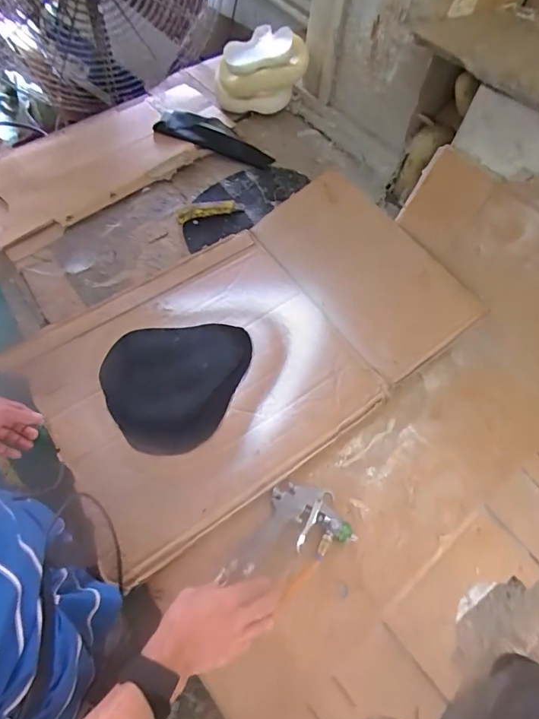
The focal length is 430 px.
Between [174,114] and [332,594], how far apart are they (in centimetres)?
109.8

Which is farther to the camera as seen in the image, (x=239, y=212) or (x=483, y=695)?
(x=239, y=212)

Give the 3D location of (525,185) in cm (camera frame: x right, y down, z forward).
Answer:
(43.2, -29.4, 72.0)

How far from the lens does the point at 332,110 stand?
1075 mm

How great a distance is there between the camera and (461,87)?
81.9cm

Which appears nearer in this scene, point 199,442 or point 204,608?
point 204,608

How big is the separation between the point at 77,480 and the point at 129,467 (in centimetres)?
8.2

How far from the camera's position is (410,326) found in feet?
2.700

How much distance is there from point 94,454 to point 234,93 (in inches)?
37.88

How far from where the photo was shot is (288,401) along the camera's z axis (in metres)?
0.763

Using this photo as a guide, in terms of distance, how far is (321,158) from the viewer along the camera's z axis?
1.059 metres

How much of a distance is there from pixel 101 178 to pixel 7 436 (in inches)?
24.90

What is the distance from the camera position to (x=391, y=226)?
89.2cm

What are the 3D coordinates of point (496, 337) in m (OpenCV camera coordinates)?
(0.437, -0.043, 0.824)

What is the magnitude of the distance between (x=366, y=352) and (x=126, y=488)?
1.572ft

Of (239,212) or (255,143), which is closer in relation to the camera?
(239,212)

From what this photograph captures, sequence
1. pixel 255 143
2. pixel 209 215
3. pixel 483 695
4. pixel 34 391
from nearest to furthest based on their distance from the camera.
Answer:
pixel 483 695
pixel 34 391
pixel 209 215
pixel 255 143

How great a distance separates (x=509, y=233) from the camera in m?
0.763

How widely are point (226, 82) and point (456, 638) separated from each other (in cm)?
128.1

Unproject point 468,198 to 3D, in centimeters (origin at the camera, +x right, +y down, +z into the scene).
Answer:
(36.4, -29.3, 78.1)

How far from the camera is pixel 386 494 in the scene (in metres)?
0.697

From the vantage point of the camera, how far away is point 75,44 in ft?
3.762

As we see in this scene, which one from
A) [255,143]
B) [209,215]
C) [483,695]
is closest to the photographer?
[483,695]
